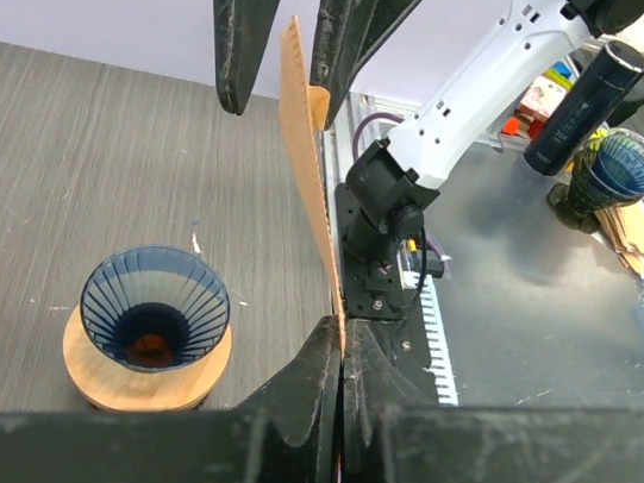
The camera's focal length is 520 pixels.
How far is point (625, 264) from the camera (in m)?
0.772
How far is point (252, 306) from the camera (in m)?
0.541
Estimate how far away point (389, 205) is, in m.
0.513
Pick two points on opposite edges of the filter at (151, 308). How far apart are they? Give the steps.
Actual size ~ 9.4 cm
Opposite edges: (83, 321), (227, 294)
Size in pixels = sqrt((227 - 83)**2 + (321 - 294)**2) = 147 px
